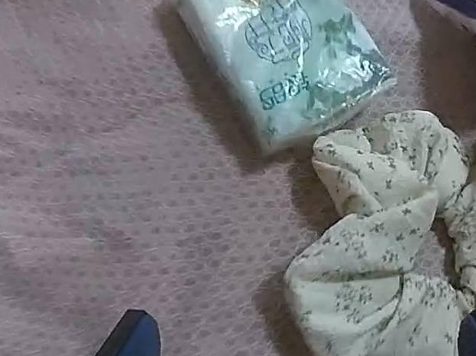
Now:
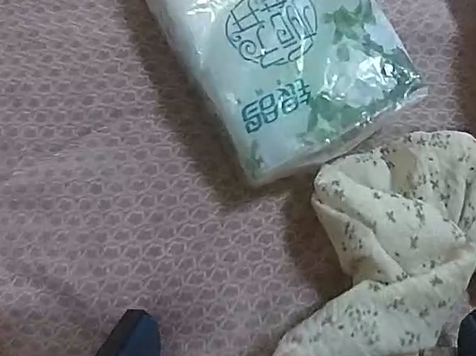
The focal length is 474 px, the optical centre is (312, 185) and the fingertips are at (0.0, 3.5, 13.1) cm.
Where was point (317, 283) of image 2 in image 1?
[317, 226]
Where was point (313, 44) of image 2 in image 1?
[309, 47]
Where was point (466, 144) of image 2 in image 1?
[427, 118]
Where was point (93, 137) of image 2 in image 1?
[138, 119]
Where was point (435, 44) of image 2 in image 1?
[403, 46]
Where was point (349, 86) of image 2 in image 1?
[337, 77]
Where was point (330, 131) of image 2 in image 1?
[324, 109]
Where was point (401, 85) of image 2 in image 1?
[376, 76]
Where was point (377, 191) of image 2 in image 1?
[359, 149]
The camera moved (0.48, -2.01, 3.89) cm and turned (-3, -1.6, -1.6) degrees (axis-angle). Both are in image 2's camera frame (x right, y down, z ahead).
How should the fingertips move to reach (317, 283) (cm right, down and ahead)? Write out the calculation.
Match in image 1: (317, 226)
Lens distortion: small
With the camera's turn undone = (317, 226) rotated by (3, 1.6, 1.6) degrees = (329, 201)
Shift in y = 201 - 283 = -82 px
Pixels from centre = 201 - 185 = 16 px
Depth = (focal length * move down - pixels from centre * move ahead) / shift = (474 * (-2.01) - 16 * 3.89) / (-82) = (-952.74 - 62.24) / (-82) = -1014.98 / (-82) = 12.4 cm
Right of the camera = (x - centre x) * depth / focal length = (317 - 312) * 12.4 / 474 = 0.1 cm
Down from the camera = (y - centre y) * depth / focal length = (283 - 185) * 12.4 / 474 = 2.6 cm
Offset = (right, down, depth) - fingertips = (0.1, 2.6, 12.4) - (0.0, 3.5, 13.1) = (0.1, -0.9, -0.7) cm
Between the fingers? maybe
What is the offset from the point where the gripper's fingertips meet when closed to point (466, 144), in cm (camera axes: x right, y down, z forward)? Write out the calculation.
Match in image 1: (427, 118)
Lens distortion: small
With the camera's turn undone = (427, 118) rotated by (3, 1.6, 1.6) degrees = (444, 95)
Shift in y = 95 - 144 = -49 px
Pixels from centre = 95 - 185 = -90 px
Depth = (focal length * move down - pixels from centre * move ahead) / shift = (474 * (-2.01) - (-90) * 3.89) / (-49) = (-952.74 - (-350.1)) / (-49) = -602.64 / (-49) = 12.3 cm
Right of the camera ~ 4.2 cm
Down from the camera ~ -1.1 cm
Offset = (right, down, depth) - fingertips = (4.2, -1.1, 12.3) - (0.0, 3.5, 13.1) = (4.2, -4.6, -0.8) cm
Between the fingers? no
